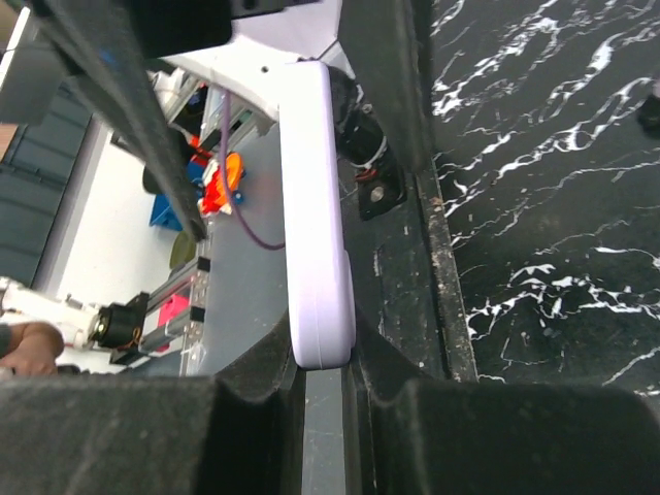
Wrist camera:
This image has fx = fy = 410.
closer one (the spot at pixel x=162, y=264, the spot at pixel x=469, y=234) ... the spot at pixel x=469, y=234
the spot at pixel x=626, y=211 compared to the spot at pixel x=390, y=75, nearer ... the spot at pixel x=390, y=75
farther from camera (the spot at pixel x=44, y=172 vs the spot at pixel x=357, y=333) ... the spot at pixel x=44, y=172
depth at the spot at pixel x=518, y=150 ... 37.8 cm
